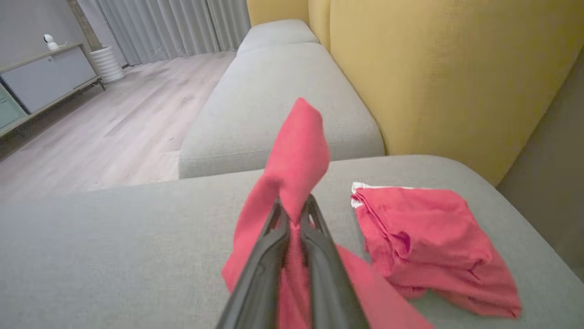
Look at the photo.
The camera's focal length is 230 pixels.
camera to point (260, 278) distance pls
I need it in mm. 63mm
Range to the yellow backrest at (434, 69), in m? 0.407m
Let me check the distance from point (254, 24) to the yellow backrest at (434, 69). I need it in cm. 254.5cm
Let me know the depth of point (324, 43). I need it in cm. 142.6cm
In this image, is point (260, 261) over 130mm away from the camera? no
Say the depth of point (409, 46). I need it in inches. 17.6in
